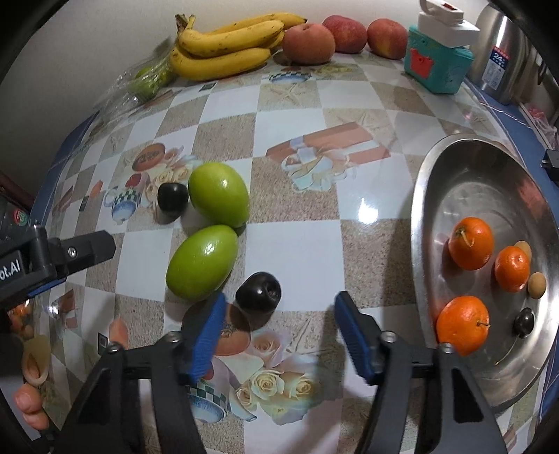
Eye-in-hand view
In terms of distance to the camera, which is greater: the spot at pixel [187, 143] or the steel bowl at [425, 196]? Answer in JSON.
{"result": "spot at pixel [187, 143]"}
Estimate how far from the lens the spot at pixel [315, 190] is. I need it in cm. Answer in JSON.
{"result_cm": 15.7}
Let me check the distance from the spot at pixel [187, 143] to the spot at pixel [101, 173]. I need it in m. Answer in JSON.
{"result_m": 0.162}
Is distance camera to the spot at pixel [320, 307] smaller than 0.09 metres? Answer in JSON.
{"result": false}
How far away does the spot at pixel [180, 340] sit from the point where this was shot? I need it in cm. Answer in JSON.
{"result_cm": 7.0}
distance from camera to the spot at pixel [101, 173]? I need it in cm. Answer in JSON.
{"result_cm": 22.3}
